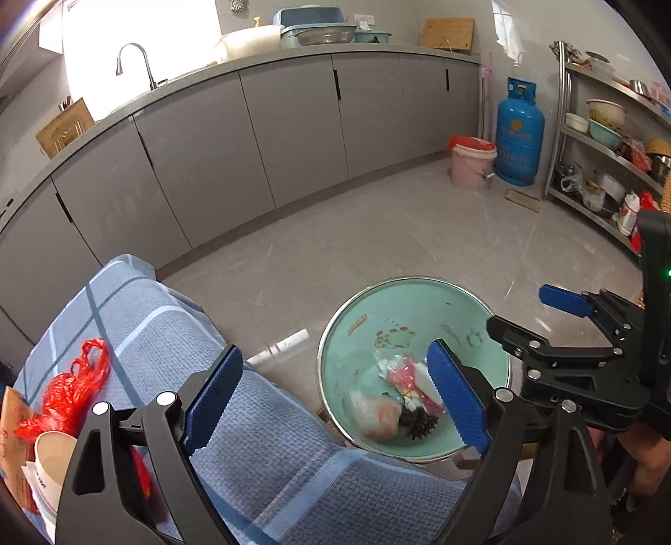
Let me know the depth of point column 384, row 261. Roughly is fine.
Around 932mm
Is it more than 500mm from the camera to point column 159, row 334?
No
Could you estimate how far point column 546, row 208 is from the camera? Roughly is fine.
Around 1050mm
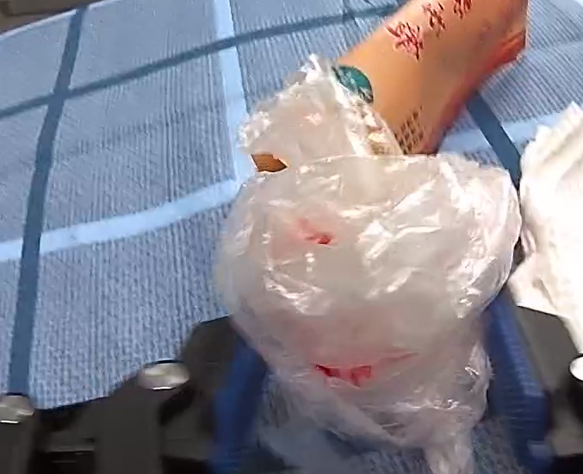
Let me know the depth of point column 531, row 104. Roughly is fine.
Around 215mm
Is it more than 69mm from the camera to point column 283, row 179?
Yes
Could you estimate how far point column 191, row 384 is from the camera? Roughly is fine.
Around 84mm
